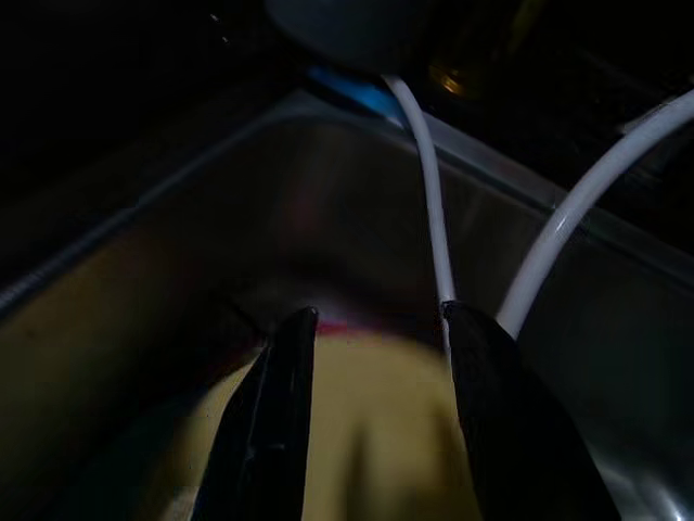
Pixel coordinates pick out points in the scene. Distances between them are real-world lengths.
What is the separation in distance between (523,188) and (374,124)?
11.4 cm

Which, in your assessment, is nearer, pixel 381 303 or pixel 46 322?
pixel 46 322

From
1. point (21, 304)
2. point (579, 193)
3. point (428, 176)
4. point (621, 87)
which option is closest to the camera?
point (21, 304)

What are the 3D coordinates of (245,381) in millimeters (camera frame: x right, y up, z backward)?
(-19, -24, -80)

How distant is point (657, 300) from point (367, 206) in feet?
0.708

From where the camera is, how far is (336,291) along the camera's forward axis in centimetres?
38.1

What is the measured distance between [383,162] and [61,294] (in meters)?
0.215

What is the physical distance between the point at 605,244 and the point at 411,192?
0.140 m

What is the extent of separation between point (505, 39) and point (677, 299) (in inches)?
8.48

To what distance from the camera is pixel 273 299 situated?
0.368 metres

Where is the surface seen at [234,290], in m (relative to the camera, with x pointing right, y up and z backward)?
(-0.089, -0.030, -0.345)

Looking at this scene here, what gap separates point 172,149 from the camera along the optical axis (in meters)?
0.195

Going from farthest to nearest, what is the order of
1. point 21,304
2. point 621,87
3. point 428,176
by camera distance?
1. point 621,87
2. point 428,176
3. point 21,304

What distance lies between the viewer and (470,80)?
318 mm

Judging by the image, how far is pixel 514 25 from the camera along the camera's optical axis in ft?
0.962

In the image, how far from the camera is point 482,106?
1.066 feet

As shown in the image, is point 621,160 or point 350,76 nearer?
point 621,160

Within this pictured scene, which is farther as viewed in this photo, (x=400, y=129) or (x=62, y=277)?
(x=400, y=129)

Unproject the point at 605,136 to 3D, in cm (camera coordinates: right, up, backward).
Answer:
(20.6, 9.2, -34.9)

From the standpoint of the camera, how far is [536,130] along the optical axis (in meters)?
0.332

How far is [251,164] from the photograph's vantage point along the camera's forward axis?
25.8 centimetres

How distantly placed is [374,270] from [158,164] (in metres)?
0.209

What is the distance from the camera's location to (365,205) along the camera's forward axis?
32.7 cm
